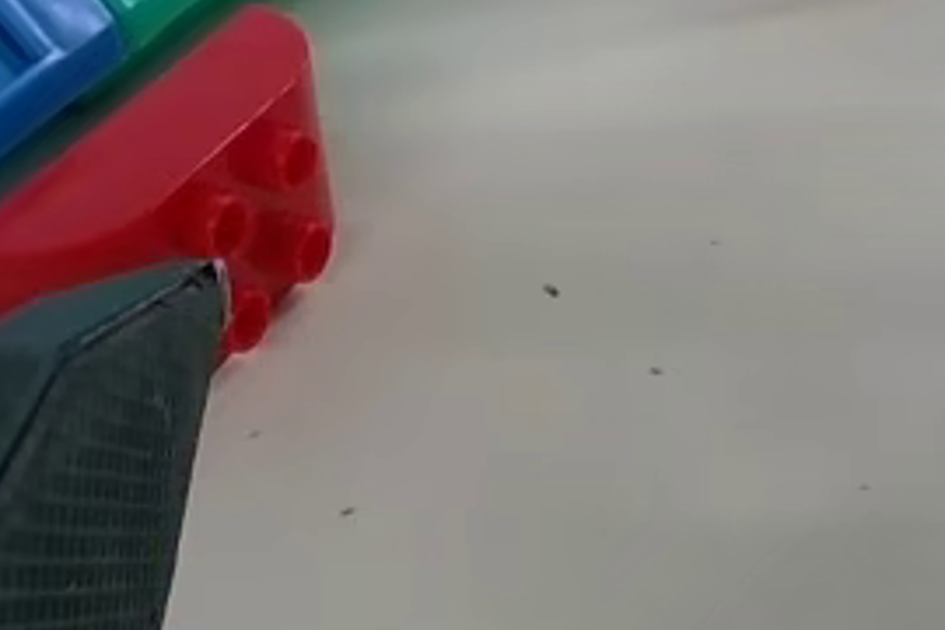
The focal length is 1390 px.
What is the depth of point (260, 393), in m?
0.192
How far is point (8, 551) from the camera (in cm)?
6.5
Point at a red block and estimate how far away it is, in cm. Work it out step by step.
Pixel: (204, 166)
Opposite edges: (103, 128), (263, 332)
Apparent size = sqrt((263 - 103)^2 + (332 - 128)^2) = 259 px
Real size: about 3.6 cm
Distance = focal length * real size / apparent size = 1390 * 3.6 / 259 = 19.3 cm
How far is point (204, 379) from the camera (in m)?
0.099
